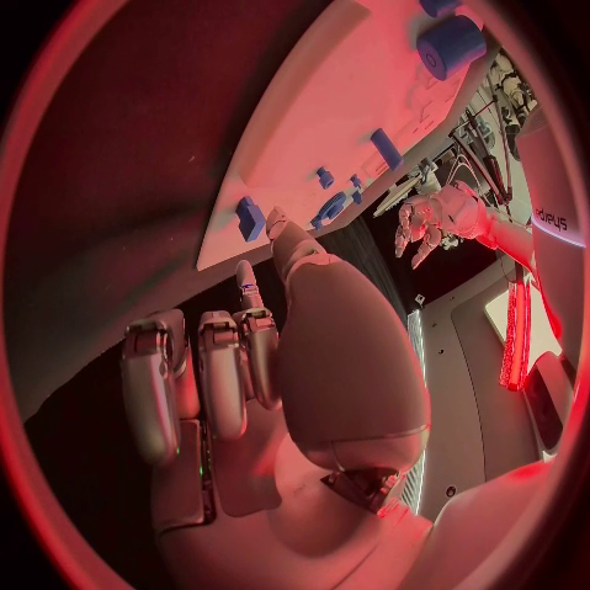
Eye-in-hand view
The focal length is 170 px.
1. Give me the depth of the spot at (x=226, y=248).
0.185 m.
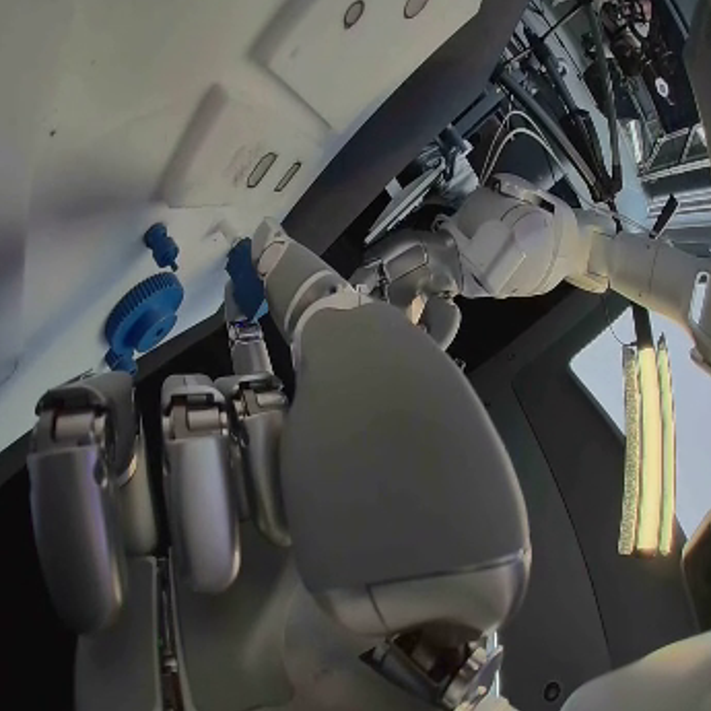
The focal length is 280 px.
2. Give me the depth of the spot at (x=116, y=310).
0.128 m.
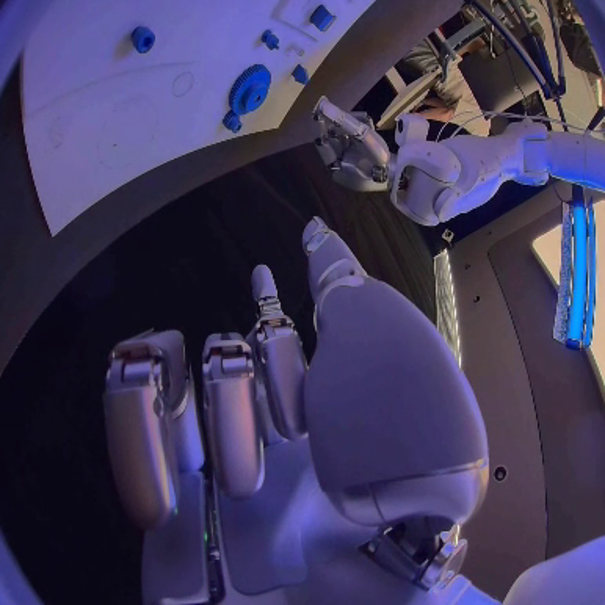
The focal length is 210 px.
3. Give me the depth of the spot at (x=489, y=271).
1.634 m.
